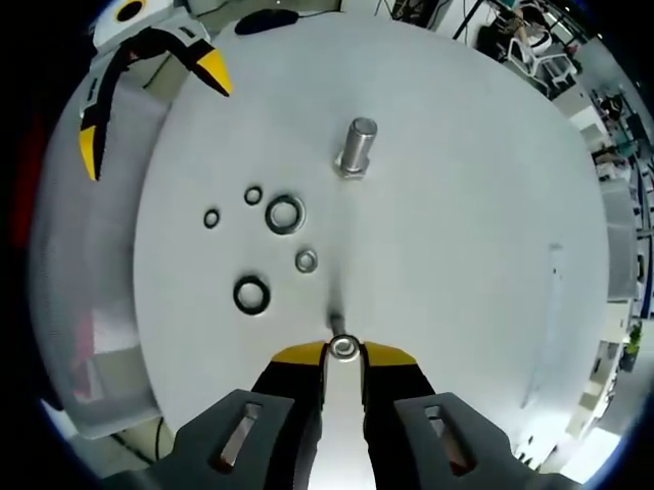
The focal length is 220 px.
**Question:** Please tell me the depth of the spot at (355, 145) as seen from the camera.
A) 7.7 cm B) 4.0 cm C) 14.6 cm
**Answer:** C)

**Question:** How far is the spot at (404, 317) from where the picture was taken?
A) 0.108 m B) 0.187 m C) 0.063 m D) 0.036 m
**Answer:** B)

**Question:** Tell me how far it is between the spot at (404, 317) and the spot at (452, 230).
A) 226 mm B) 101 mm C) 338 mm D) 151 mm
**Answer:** B)

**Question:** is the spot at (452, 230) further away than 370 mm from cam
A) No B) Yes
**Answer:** A)

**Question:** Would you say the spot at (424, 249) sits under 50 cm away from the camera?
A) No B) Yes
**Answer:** B)

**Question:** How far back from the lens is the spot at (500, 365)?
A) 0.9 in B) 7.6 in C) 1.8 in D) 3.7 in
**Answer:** B)

